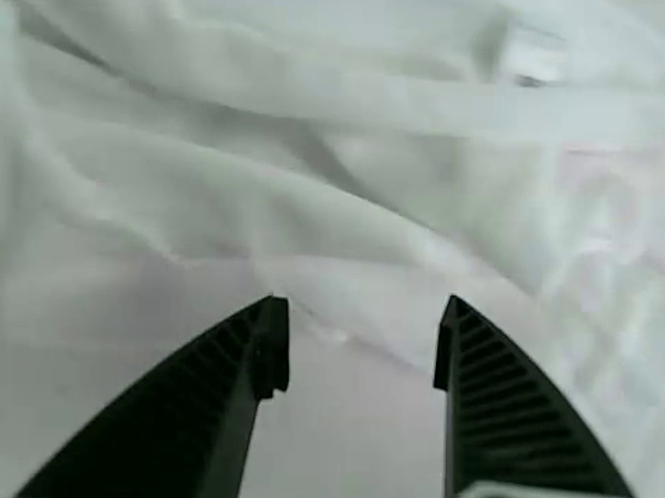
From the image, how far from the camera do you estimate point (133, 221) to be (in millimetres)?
189

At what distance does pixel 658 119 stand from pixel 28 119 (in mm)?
181

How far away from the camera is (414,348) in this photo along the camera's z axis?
0.600 ft

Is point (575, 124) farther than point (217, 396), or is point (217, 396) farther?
point (575, 124)

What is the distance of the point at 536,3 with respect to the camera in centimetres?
16.4

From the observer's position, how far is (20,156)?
0.190m

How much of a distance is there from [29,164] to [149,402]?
120 millimetres

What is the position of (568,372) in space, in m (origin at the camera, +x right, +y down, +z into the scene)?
(0.066, 0.034, 0.179)

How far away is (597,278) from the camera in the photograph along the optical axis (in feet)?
0.573

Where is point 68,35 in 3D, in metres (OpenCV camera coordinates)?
(-0.082, -0.066, 0.192)

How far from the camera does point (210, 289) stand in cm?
19.2

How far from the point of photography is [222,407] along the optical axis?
0.101 m

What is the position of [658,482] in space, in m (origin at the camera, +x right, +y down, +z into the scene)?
(0.090, 0.065, 0.179)

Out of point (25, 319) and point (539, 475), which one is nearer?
point (539, 475)

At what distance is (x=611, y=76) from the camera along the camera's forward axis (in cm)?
16.6

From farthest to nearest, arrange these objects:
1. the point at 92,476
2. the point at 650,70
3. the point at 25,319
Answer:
the point at 25,319
the point at 650,70
the point at 92,476

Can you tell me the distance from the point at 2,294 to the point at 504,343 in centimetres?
16.3

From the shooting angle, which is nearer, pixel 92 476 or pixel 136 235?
pixel 92 476

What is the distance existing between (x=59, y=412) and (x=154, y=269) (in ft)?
0.195

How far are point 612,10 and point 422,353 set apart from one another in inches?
4.16

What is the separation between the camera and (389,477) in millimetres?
191

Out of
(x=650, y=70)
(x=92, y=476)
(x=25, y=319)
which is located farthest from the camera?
(x=25, y=319)

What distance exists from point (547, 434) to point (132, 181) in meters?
0.140
